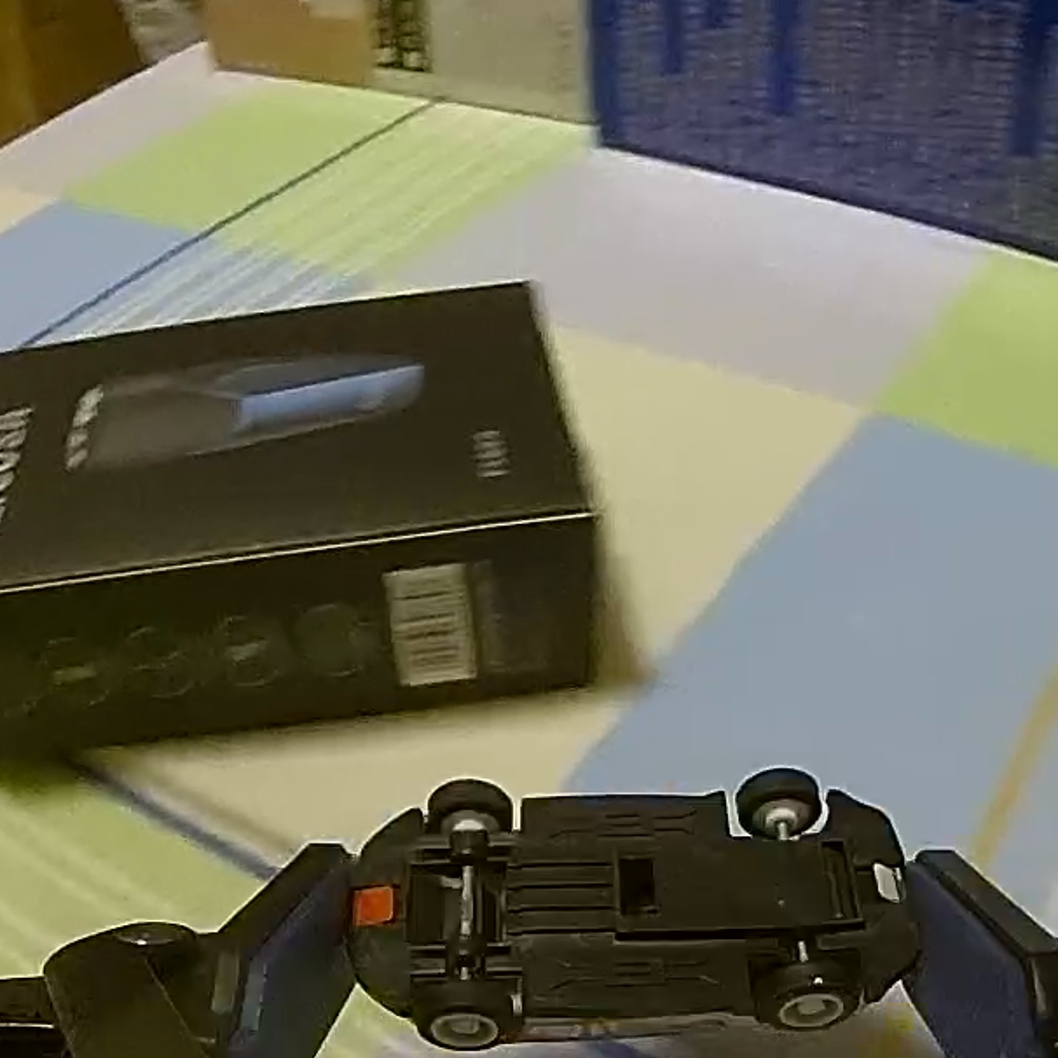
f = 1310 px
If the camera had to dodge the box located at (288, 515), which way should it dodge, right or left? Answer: Right.
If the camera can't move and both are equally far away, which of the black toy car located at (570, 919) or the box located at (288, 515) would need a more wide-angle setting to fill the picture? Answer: The box.
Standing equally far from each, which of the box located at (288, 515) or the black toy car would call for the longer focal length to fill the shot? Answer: The black toy car.
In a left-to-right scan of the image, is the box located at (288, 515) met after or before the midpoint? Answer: Before.
